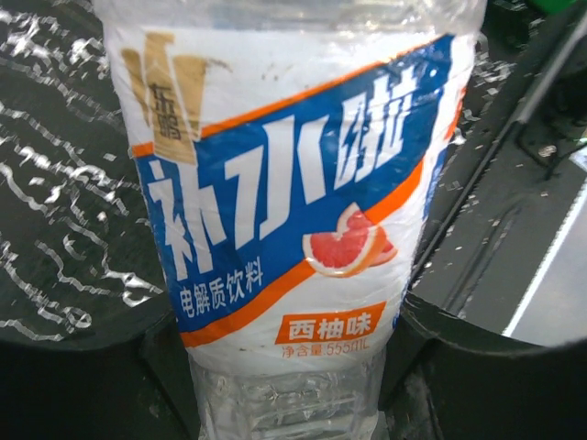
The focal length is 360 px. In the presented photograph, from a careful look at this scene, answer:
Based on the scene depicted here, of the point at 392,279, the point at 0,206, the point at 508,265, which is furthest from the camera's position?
the point at 508,265

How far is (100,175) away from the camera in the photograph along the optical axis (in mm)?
349

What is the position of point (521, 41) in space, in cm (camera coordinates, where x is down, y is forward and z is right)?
(-23.8, 46.4, 29.7)

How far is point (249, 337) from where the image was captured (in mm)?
73

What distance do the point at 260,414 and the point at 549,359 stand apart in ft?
0.232

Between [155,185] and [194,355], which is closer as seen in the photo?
[155,185]

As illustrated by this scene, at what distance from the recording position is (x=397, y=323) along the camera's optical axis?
0.088 metres

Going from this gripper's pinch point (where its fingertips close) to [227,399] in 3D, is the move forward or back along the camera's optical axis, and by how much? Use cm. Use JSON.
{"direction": "back", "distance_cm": 6.0}

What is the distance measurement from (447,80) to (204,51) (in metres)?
0.036

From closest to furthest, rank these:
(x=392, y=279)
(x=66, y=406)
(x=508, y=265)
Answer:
(x=66, y=406) → (x=392, y=279) → (x=508, y=265)

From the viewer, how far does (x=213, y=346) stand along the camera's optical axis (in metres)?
0.078

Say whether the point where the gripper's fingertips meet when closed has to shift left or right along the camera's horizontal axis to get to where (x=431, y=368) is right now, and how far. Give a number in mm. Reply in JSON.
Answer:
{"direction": "right", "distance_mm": 28}

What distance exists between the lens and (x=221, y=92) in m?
0.051

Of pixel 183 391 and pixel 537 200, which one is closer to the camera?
pixel 183 391

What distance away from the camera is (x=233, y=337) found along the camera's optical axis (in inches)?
2.91

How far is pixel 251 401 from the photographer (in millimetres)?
88

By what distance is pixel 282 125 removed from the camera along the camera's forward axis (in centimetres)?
5.2

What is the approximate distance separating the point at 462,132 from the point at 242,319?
44.0 centimetres

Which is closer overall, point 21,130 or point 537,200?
point 21,130

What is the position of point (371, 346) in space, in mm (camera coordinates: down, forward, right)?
(28, 81, 17)

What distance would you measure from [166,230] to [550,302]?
496mm

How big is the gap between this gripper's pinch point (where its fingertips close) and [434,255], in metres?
0.301

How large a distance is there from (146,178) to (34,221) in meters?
0.351

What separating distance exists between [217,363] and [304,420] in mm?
31

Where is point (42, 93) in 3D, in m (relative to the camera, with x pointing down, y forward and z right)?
(-0.129, 0.349, -0.249)

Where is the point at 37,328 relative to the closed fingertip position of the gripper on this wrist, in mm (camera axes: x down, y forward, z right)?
(77, 174, -234)

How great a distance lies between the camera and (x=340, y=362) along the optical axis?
0.265 feet
